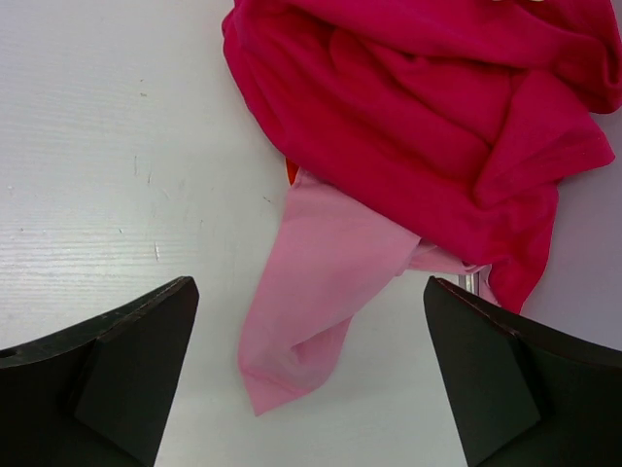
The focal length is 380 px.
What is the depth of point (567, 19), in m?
0.247
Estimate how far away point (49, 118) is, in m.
0.264
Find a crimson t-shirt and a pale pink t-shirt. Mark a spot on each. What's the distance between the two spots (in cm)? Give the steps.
Crimson t-shirt: at (428, 107), depth ≈ 27.2 cm
Pale pink t-shirt: at (311, 292), depth ≈ 27.2 cm
Difference in the image plane ≈ 15.5 cm
Depth difference = 27.2 - 27.2 = 0.0 cm
Straight-line distance = sqrt(difference in the image plane^2 + depth difference^2) = sqrt(15.5^2 + 0.0^2) = 15.5 cm
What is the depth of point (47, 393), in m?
0.067
